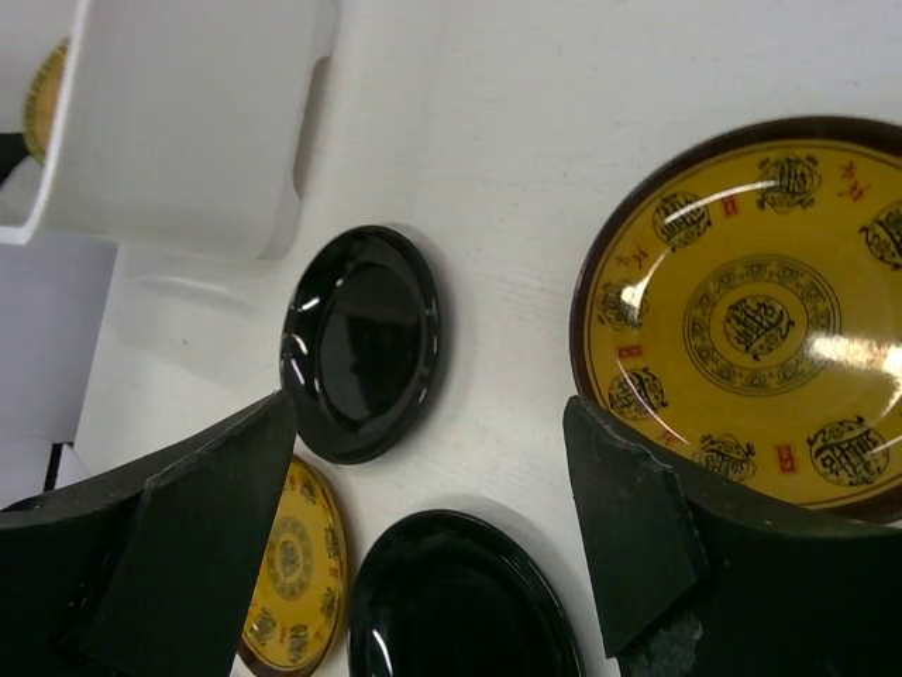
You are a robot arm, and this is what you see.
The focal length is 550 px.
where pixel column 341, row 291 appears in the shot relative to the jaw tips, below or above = Above
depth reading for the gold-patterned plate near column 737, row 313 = 8.5 in
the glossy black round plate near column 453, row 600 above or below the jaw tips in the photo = Below
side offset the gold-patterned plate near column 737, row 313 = Right: 4.7 in
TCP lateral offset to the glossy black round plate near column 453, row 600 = Right: 0.3 in
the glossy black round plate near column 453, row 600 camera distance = 11.2 in
